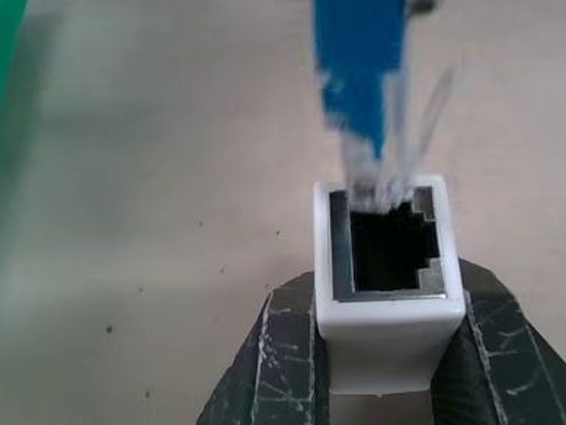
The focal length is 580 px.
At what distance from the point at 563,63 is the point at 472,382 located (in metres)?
0.09

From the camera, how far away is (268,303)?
0.08 meters

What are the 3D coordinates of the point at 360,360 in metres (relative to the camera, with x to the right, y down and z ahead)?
(0.011, 0.021, 0.079)

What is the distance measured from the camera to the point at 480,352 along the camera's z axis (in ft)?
0.22

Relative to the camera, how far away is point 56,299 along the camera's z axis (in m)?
0.11

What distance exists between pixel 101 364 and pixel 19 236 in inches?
1.33

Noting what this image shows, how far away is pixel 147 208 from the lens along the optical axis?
0.375 ft

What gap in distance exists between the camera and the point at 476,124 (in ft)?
0.38

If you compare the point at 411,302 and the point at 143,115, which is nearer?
the point at 411,302

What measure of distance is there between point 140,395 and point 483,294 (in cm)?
5.8

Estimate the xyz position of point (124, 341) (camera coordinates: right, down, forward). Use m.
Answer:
(-0.028, 0.023, 0.102)

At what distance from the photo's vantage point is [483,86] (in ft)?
0.39

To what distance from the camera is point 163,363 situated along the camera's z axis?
0.10m

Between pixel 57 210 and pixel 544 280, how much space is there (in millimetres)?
93

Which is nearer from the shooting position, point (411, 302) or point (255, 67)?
point (411, 302)

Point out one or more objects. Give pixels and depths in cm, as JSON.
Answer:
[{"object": "white coupler", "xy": [387, 338], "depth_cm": 7.4}]

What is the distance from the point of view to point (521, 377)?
0.06 meters
